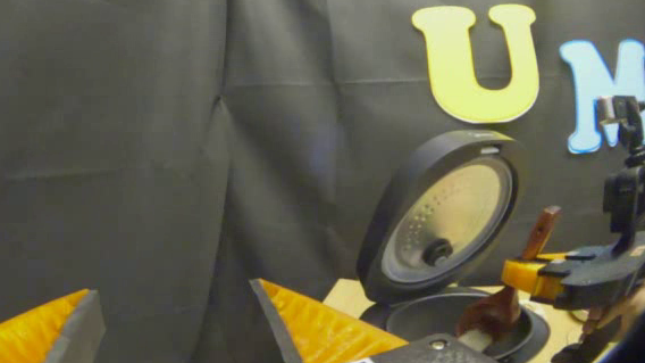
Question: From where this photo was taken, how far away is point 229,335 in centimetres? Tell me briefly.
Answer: 113.6 cm from the camera.

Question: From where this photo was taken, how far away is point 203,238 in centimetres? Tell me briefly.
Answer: 94.7 cm from the camera.

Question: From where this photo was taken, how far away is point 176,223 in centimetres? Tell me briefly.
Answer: 84.3 cm from the camera.

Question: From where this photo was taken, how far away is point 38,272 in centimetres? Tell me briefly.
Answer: 49.8 cm from the camera.

